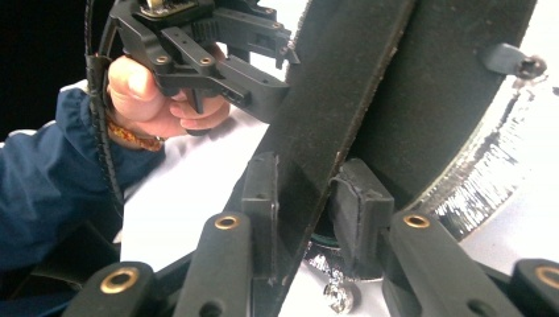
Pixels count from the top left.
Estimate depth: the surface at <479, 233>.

10.7 cm

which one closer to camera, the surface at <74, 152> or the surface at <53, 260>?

The surface at <74, 152>

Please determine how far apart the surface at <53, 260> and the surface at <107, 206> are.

8.2 cm

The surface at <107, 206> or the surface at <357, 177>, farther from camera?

The surface at <107, 206>

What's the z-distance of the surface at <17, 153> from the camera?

28.8 cm

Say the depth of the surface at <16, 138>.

29.5 cm

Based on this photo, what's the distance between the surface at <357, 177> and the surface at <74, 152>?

29.6 cm

